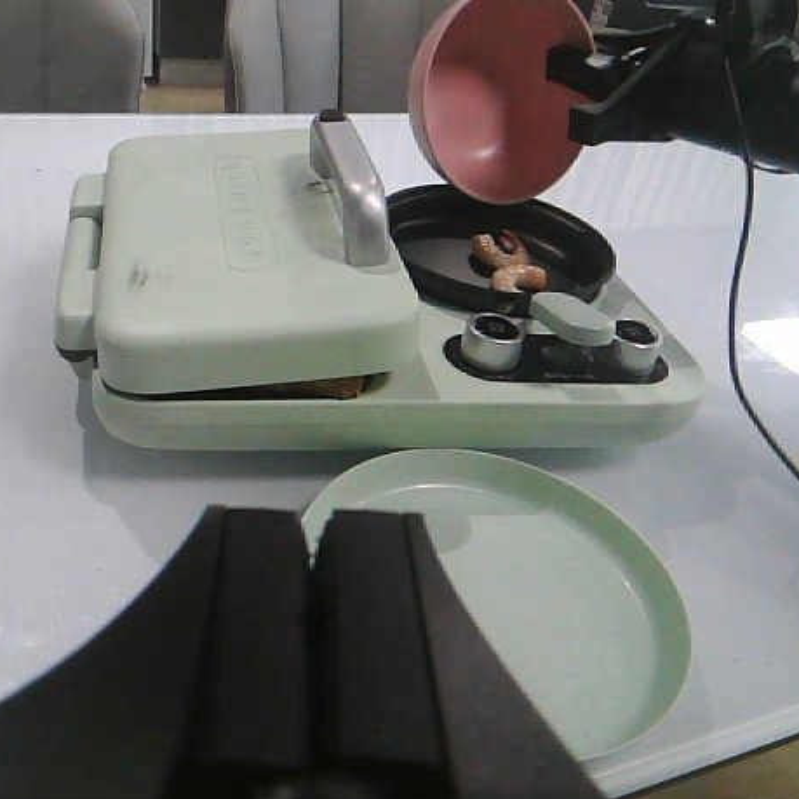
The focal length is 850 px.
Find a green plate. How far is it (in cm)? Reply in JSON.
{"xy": [571, 599], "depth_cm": 41.1}
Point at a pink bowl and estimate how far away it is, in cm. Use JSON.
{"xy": [486, 114], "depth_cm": 57.8}
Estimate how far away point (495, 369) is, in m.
0.463
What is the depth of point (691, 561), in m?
0.453
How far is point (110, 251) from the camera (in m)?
0.457
